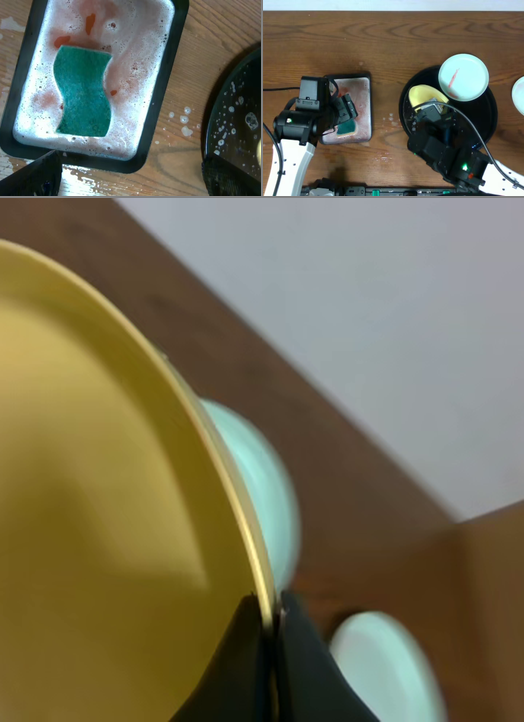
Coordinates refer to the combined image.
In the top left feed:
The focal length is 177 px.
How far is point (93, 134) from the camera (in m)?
0.23
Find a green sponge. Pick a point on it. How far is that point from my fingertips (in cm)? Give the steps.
Where the fingertips would meet: at (130, 161), depth: about 9.5 cm
Green sponge: at (83, 92), depth: about 22.4 cm
Forward = object depth - fingertip depth = 22.4 - 9.5 = 12.9 cm
Right of the fingertips: about -6.1 cm
Down from the fingertips: about -4.1 cm
Total distance = sqrt(forward^2 + right^2 + down^2) = sqrt(12.9^2 + (-6.1)^2 + (-4.1)^2) = 14.8 cm
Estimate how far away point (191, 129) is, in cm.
31.0
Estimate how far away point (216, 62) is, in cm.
31.0
